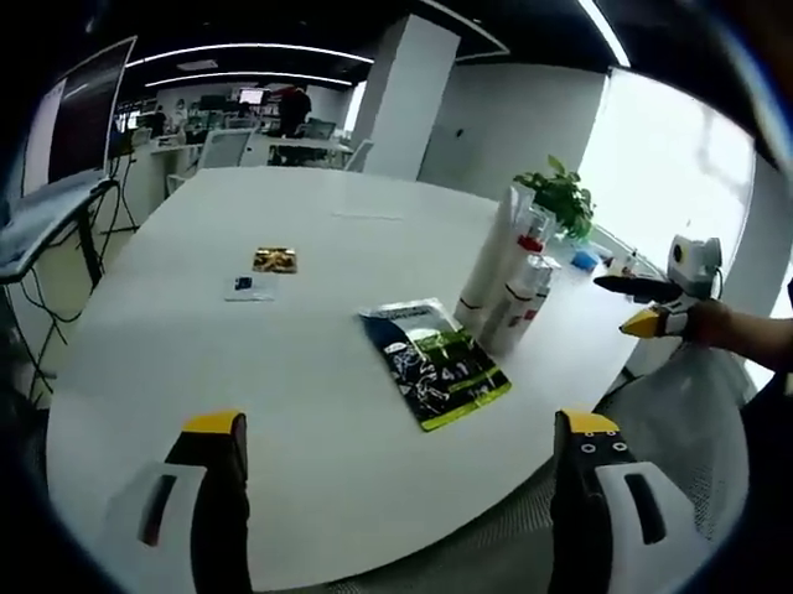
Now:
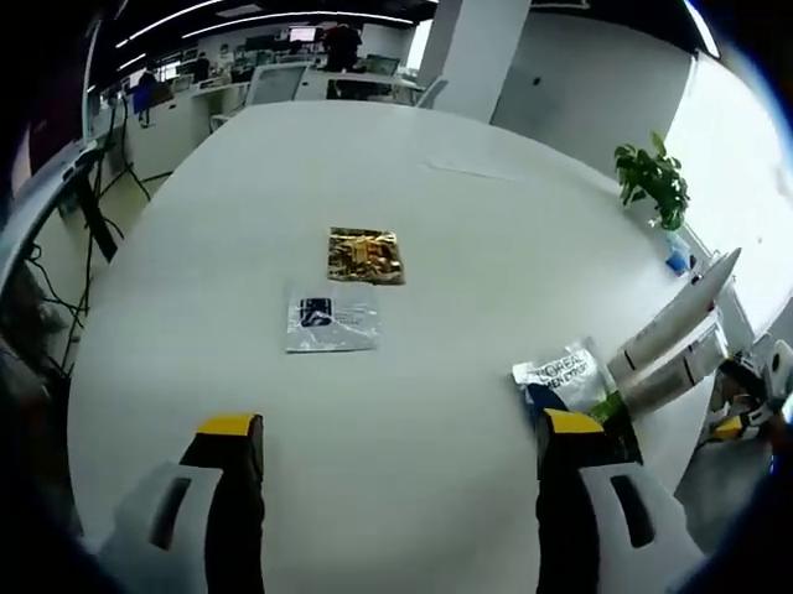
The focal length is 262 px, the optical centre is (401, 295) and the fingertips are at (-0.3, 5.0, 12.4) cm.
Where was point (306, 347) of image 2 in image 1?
[235, 298]
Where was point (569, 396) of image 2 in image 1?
[406, 324]
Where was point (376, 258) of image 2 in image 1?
[281, 261]
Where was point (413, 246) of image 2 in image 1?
[308, 258]
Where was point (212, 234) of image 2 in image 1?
[183, 250]
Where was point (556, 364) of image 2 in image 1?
[399, 309]
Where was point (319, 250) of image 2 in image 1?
[249, 258]
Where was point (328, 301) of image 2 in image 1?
[250, 279]
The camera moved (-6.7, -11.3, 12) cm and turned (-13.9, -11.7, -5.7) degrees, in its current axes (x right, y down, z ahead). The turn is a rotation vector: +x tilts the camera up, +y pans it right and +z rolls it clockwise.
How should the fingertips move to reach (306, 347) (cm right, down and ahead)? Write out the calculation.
Match in image 1: (235, 298)
Lens distortion: significant, but it mostly cancels in the depth
With the camera's turn undone = (235, 298) rotated by (13.9, 11.7, 5.7) degrees = (302, 223)
Parallax in y = 223 − 347 = -124 px
Pixels from centre = 223 − 295 = -72 px
Depth = (focal length × move down − pixels from centre × move ahead) ÷ parallax = (262 × (-11.3) − (-72) × 12) ÷ (-124) = (-2960.6 − (-864)) ÷ (-124) = -2096.6 ÷ (-124) = 16.9 cm
Right of the camera ≈ -6.5 cm
Down from the camera ≈ 3.5 cm
Offset = (right, down, depth) − fingertips = (-6.5, 3.5, 16.9) − (-0.3, 5.0, 12.4) = (-6.2, -1.5, 4.5) cm
Between the fingers? no
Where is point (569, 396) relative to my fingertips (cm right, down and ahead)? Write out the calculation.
Match in image 1: (406, 324)
Lens distortion: too large to triangulate
Estimated depth ≈ 16.6 cm
Right of the camera ≈ 13.4 cm
Down from the camera ≈ 8.0 cm
Offset = (right, down, depth) − fingertips = (13.4, 8.0, 16.6) − (-0.3, 5.0, 12.4) = (13.7, 3.0, 4.2) cm
Between the fingers? no
